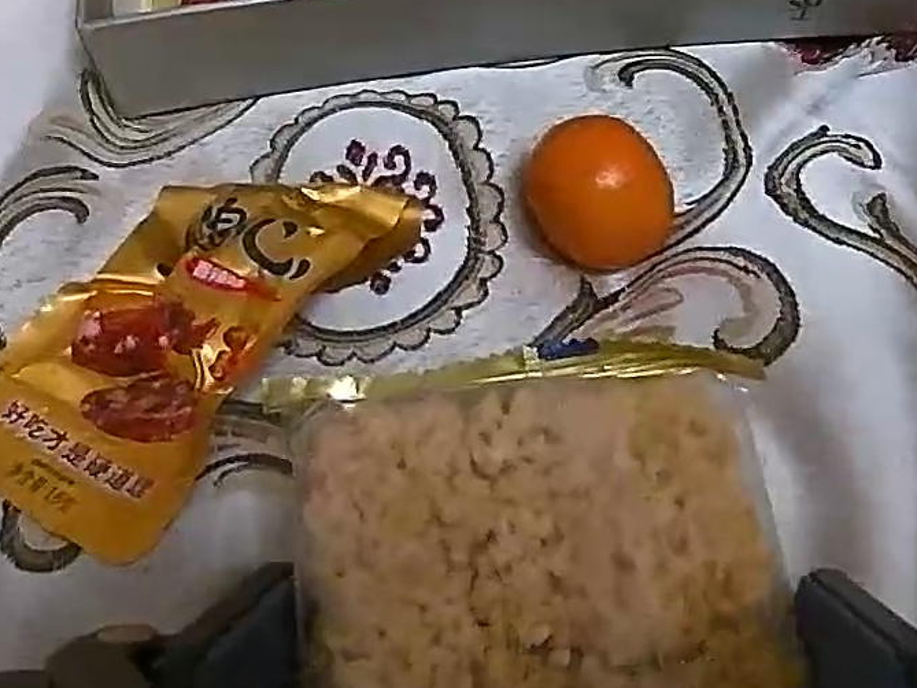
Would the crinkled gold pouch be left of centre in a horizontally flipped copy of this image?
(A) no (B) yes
(A) no
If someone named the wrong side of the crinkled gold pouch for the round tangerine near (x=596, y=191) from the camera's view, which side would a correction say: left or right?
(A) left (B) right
(B) right
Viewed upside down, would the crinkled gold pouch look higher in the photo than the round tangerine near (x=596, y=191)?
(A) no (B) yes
(B) yes
